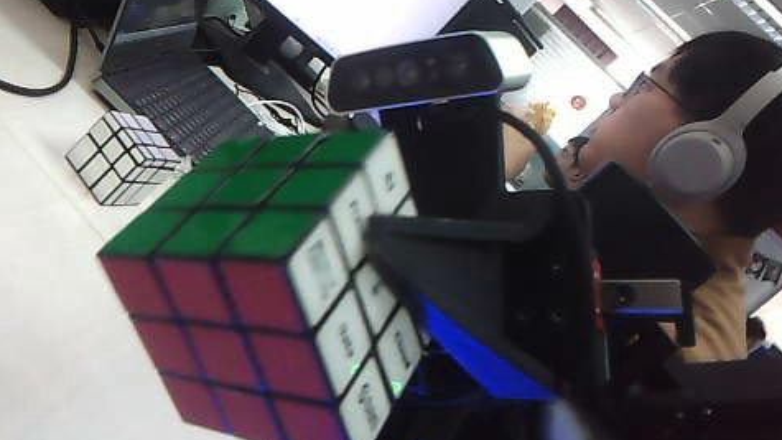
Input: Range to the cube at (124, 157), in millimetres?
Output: 615 mm
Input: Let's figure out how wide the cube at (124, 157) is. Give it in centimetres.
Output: 7.5 cm
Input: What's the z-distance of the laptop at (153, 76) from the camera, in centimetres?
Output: 89.1 cm
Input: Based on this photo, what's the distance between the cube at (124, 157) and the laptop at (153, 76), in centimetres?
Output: 29.0 cm
